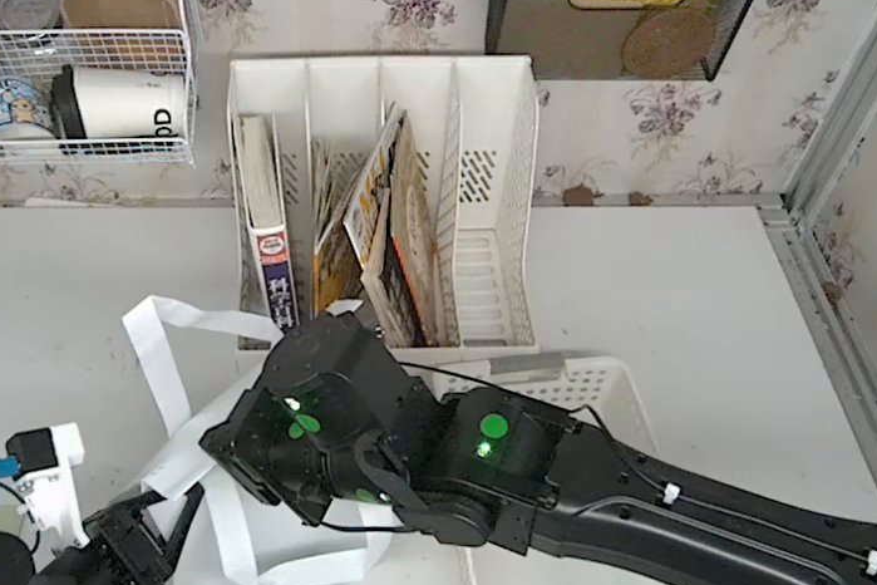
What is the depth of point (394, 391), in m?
0.516
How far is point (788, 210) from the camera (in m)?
1.266
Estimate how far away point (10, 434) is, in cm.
65.4
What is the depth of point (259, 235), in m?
0.863
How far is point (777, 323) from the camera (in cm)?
110.5
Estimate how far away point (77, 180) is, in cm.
124.2
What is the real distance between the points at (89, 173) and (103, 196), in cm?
3.6
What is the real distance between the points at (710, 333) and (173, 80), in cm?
68.6
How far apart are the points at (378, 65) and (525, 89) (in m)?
0.163
